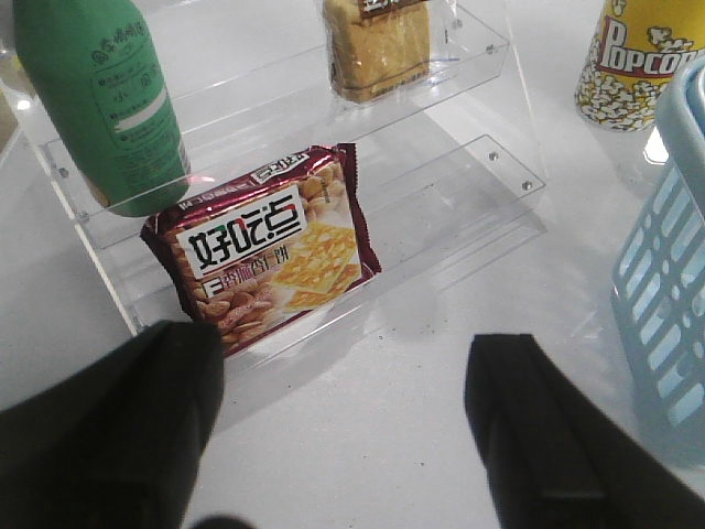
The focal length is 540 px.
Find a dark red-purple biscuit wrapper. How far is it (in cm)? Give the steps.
Pixel: (266, 249)
Edges: (177, 292), (358, 202)
Span in the image = √((358 - 177)² + (292 - 202)²) = 202 px
Actual span ≈ 13.6 cm
Distance = focal length · actual span / span in the image = 540 · 13.6 / 202 = 36.4 cm
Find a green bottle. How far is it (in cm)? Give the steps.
Pixel: (98, 98)
Edges: (50, 118), (163, 80)
Span in the image = √((163 - 50)² + (118 - 80)²) = 119 px
Actual span ≈ 6.4 cm
Distance = focal length · actual span / span in the image = 540 · 6.4 / 119 = 29.0 cm
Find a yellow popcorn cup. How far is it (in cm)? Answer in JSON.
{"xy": [639, 66], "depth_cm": 49.9}
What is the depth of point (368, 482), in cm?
35.5
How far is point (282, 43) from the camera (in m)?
0.654
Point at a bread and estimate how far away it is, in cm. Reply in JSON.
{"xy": [377, 45], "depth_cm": 38.8}
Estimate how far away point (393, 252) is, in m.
0.466
